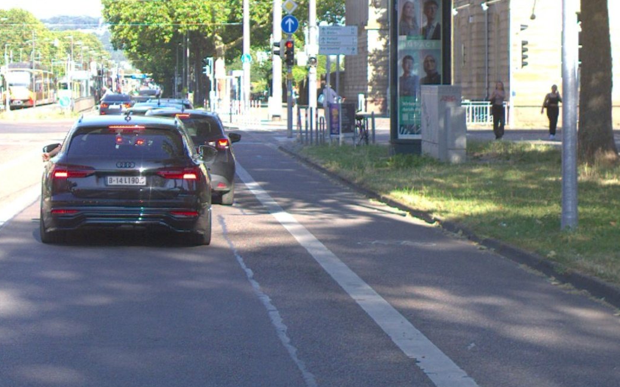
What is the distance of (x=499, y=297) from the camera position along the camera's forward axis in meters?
17.0

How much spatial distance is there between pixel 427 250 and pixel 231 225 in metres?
4.49

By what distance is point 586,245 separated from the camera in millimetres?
20474

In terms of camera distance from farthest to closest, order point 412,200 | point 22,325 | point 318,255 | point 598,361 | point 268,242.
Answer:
point 412,200
point 268,242
point 318,255
point 22,325
point 598,361

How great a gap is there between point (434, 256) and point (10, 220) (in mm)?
7065

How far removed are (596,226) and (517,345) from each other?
28.6 feet

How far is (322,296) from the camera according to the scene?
16959 mm

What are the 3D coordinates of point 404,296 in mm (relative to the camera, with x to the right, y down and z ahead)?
(774, 843, 16957)

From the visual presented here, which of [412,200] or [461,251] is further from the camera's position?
[412,200]

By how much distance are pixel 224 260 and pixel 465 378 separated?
340 inches

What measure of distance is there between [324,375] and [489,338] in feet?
7.46

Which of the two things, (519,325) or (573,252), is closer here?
(519,325)

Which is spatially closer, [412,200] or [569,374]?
[569,374]

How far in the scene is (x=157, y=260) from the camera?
20359 millimetres

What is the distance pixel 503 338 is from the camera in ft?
46.2

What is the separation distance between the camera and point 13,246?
71.9ft

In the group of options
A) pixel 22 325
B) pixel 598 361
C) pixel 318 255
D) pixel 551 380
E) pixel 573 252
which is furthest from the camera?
pixel 318 255

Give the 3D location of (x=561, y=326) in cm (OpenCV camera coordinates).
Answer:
(183, 96, 1502)

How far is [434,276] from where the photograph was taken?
62.5 feet

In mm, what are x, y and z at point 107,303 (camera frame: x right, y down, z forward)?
(-1595, 860, 16071)

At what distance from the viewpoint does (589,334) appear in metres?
14.6

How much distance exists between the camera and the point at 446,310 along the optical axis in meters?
16.0

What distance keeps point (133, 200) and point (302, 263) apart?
2425 millimetres
